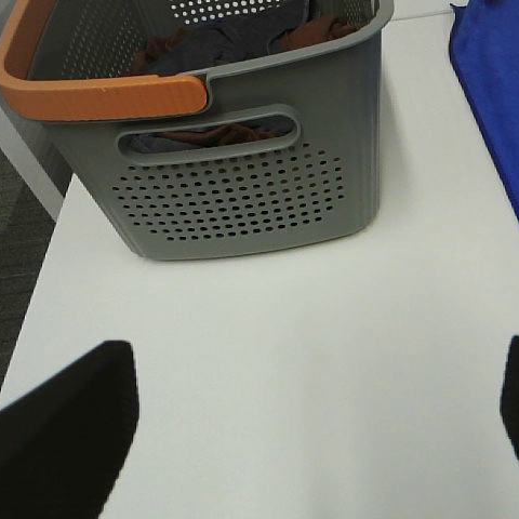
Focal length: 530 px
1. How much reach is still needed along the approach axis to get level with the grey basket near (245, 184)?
27.4 cm
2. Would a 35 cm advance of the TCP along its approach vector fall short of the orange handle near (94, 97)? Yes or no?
No
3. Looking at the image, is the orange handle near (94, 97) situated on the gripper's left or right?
Left
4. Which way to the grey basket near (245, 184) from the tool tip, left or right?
Left
